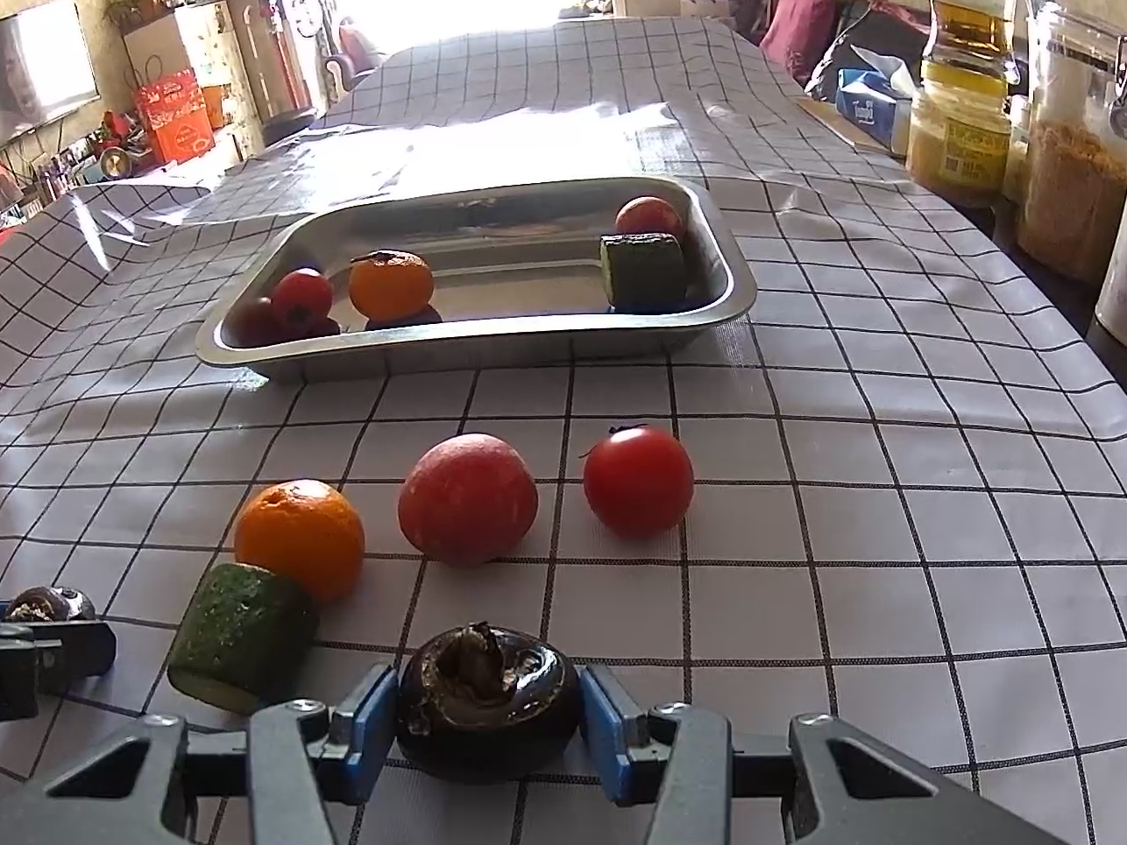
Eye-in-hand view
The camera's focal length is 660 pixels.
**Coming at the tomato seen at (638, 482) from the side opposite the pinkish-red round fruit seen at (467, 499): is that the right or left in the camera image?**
right

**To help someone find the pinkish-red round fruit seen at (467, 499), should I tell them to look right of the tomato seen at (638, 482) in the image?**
no

